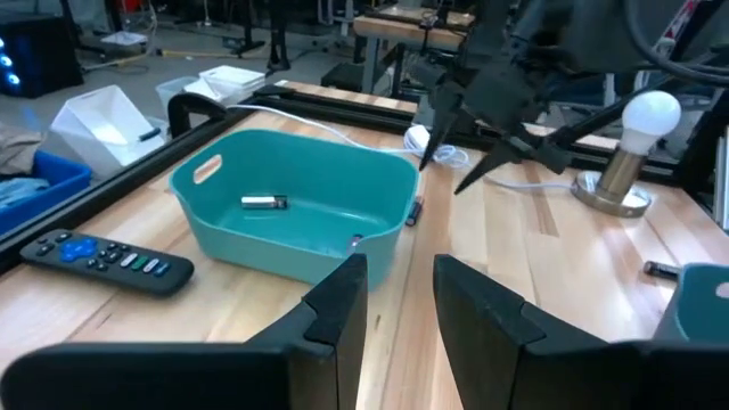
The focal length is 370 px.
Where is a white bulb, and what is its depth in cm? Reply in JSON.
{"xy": [652, 113], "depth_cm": 43.4}
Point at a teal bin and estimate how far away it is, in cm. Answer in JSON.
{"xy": [347, 183], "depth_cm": 40.6}
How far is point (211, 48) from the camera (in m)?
3.965
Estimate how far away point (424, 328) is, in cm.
30.1
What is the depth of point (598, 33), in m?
0.260
